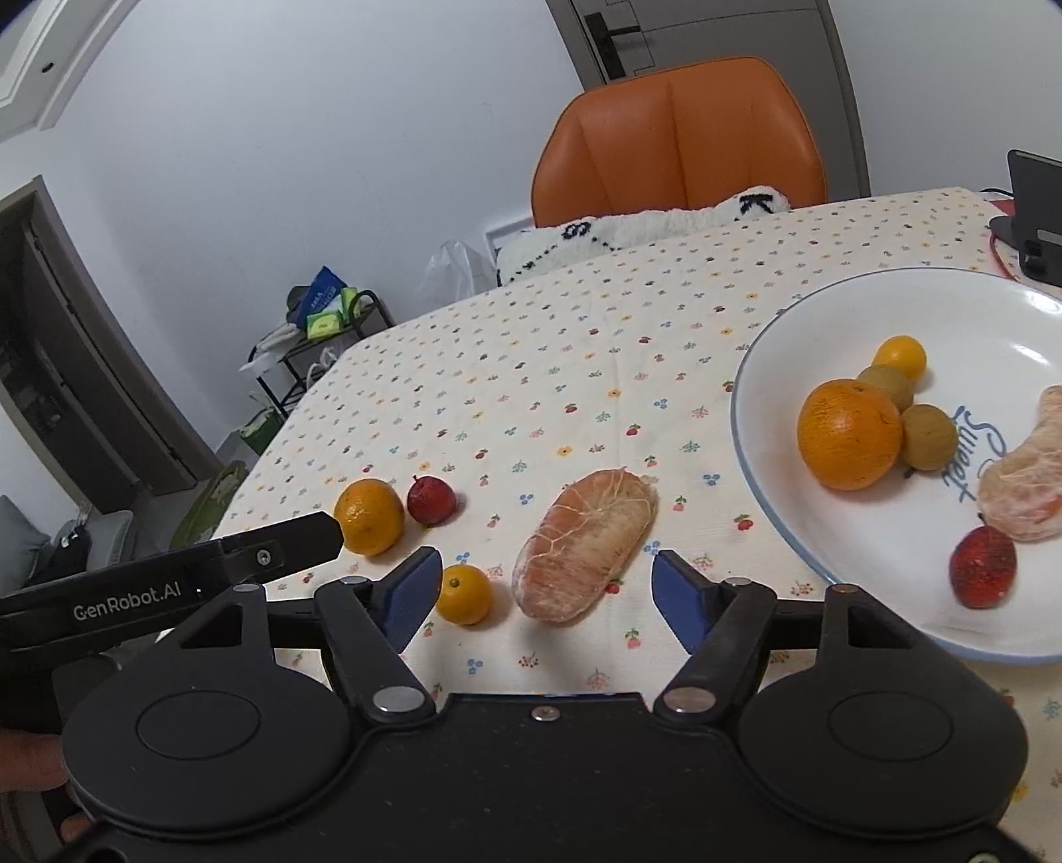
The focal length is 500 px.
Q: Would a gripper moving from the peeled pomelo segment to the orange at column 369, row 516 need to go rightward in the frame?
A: no
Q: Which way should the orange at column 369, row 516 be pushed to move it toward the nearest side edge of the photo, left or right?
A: left
